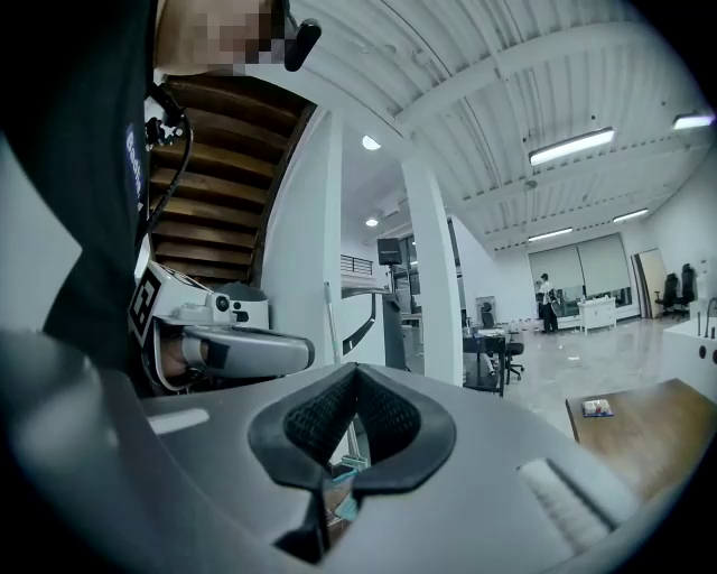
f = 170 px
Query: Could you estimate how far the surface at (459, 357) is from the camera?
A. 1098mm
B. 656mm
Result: A. 1098mm
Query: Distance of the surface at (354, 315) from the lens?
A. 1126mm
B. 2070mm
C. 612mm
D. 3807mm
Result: A. 1126mm
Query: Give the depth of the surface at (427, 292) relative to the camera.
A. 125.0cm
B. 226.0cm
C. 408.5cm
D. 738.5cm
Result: A. 125.0cm
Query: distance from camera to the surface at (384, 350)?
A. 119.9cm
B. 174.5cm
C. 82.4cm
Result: A. 119.9cm
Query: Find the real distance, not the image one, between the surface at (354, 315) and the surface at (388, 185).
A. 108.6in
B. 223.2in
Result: B. 223.2in
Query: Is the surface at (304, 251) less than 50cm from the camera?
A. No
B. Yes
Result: A. No
